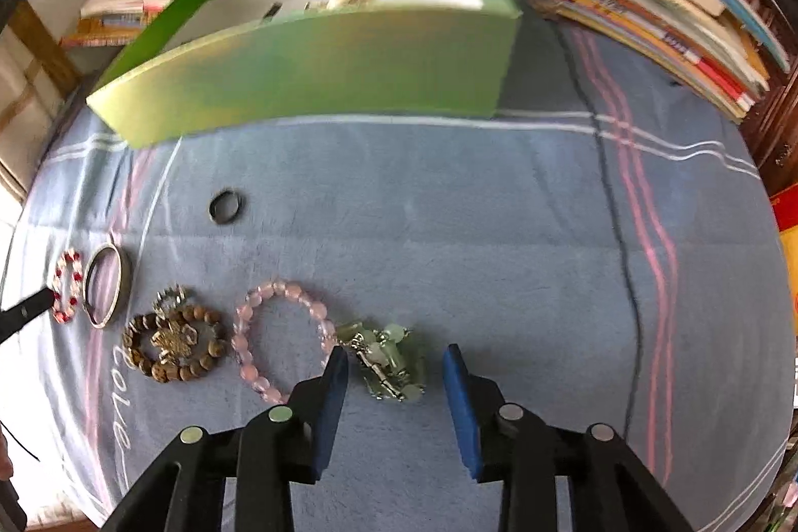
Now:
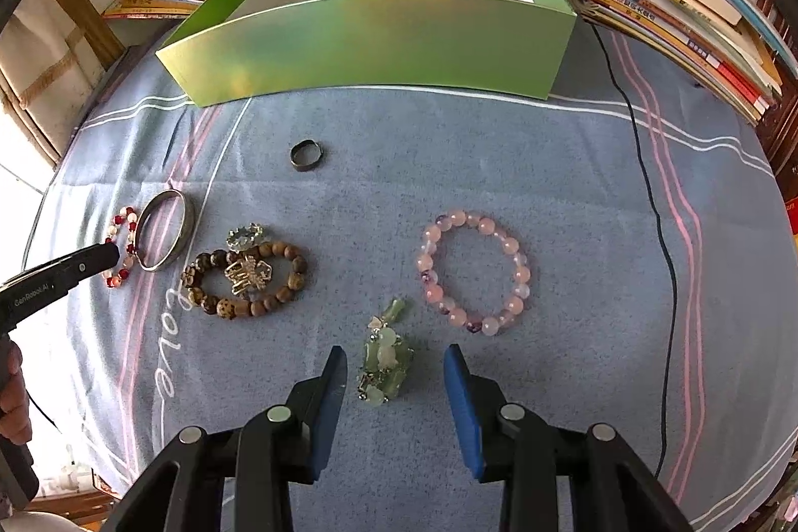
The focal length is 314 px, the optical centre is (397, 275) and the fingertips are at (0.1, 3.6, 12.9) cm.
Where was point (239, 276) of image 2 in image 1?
[165, 344]
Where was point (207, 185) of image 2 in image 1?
[141, 239]
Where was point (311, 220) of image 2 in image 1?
[229, 281]
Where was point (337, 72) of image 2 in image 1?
[263, 106]
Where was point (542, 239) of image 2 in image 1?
[475, 294]
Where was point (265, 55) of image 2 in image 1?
[195, 91]
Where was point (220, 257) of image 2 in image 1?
[151, 320]
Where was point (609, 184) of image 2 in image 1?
[563, 218]
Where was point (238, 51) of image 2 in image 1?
[170, 89]
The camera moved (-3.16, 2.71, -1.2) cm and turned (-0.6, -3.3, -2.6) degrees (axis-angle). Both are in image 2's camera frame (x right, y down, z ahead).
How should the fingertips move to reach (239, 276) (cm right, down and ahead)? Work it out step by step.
In image 1: (165, 344)
Lens distortion: too large to triangulate
Depth by eye ≈ 14.1 cm
Right of the camera ≈ -7.8 cm
Down from the camera ≈ 0.1 cm
Offset = (right, down, depth) − fingertips = (-7.8, 0.1, 14.1) − (0.1, 3.6, 12.9) = (-7.9, -3.5, 1.2) cm
If I closed now, would that point be between the fingertips? no
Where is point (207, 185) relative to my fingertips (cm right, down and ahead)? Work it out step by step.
In image 1: (141, 239)
Lens distortion: too large to triangulate
Depth by eye ≈ 17.5 cm
Right of the camera ≈ -12.6 cm
Down from the camera ≈ -5.9 cm
Offset = (right, down, depth) − fingertips = (-12.6, -5.9, 17.5) − (0.1, 3.6, 12.9) = (-12.7, -9.5, 4.6) cm
If I closed now, would that point be between the fingertips? no
